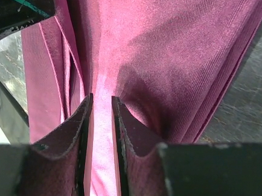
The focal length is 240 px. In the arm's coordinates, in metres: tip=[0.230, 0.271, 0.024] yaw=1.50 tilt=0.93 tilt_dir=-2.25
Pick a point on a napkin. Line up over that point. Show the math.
Napkin: pixel (167, 14)
Going straight down, the gripper lands at: (113, 97)
Error right in the picture ≈ 0.037 m
Error up in the picture ≈ 0.058 m
Picture right, in the arm's axes = (cos(yaw), sin(yaw)) = (cos(1.50), sin(1.50)) = (0.071, 0.997)
Picture up, in the arm's axes = (-sin(yaw), cos(yaw)) = (-0.997, 0.071)
Move = error right × picture right + error up × picture up = 0.037 × (0.071, 0.997) + 0.058 × (-0.997, 0.071) = (-0.055, 0.041) m
New position = tip + move = (0.230, 0.271) + (-0.055, 0.041) = (0.175, 0.312) m
Distance to move = √((-0.055)² + 0.041²) = 0.069 m
Lined up to begin with (within 0.02 m)? 0.069 ≥ 0.02, so no
